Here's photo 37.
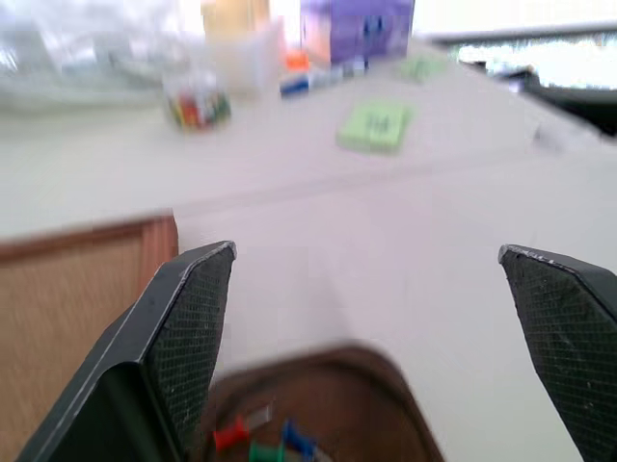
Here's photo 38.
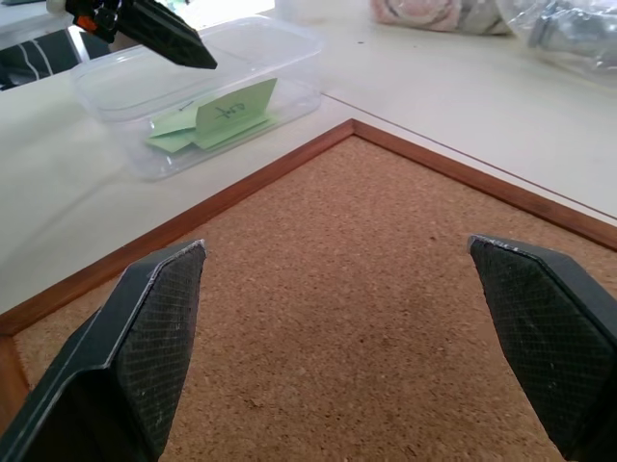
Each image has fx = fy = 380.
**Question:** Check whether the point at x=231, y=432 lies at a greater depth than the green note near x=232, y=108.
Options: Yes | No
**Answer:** No

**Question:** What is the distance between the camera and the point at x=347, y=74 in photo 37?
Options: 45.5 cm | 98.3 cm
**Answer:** 45.5 cm

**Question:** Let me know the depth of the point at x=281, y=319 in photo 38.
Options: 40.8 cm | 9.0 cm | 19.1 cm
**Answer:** 19.1 cm

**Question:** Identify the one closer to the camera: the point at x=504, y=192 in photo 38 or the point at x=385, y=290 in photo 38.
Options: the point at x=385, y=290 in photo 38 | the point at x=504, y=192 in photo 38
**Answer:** the point at x=385, y=290 in photo 38

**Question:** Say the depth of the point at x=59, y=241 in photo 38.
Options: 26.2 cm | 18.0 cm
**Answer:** 26.2 cm

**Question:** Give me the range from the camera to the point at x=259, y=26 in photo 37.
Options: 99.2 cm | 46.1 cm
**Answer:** 46.1 cm

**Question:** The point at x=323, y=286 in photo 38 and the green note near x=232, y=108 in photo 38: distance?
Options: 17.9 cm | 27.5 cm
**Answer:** 17.9 cm

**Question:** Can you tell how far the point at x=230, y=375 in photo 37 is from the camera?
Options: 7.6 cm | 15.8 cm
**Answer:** 15.8 cm

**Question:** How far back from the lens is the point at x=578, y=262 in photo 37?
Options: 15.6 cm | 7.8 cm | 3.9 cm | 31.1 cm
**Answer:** 7.8 cm

